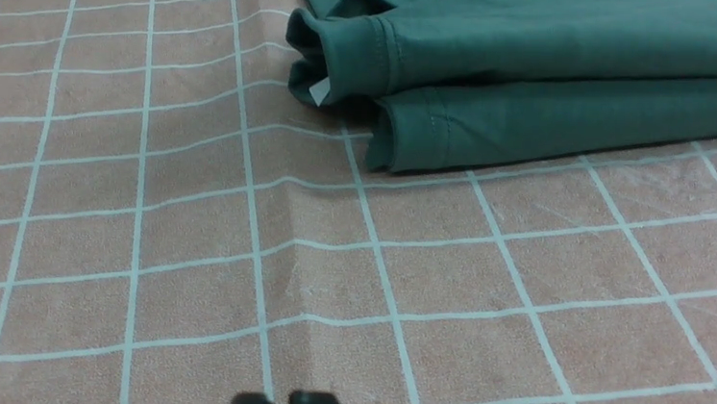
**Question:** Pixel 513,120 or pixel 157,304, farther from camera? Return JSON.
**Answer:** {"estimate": "pixel 513,120"}

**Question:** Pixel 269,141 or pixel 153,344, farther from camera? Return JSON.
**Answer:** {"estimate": "pixel 269,141"}

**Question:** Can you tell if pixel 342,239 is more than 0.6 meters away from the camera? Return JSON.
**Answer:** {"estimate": false}

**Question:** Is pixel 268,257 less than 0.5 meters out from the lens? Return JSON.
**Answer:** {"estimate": true}

